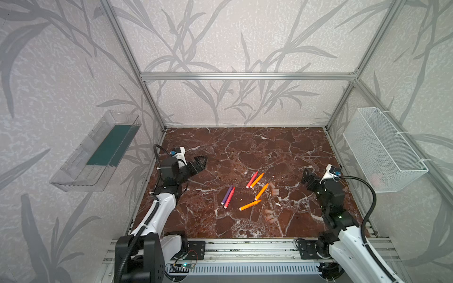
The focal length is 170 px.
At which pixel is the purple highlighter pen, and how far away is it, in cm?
(229, 189), 93.4 cm
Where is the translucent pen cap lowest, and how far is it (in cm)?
(270, 217), 84.1 cm
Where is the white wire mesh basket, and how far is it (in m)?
(384, 166), 0.785 m
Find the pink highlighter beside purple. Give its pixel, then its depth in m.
(232, 193), 0.916 m
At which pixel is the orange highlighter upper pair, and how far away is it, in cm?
(252, 186), 94.1 cm
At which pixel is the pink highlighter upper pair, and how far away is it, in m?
(256, 173), 0.999 m
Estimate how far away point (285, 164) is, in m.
1.045
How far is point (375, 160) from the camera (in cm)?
81.8
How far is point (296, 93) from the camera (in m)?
1.081
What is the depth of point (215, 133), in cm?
121.0
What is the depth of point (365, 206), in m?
0.928
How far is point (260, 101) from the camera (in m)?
1.131
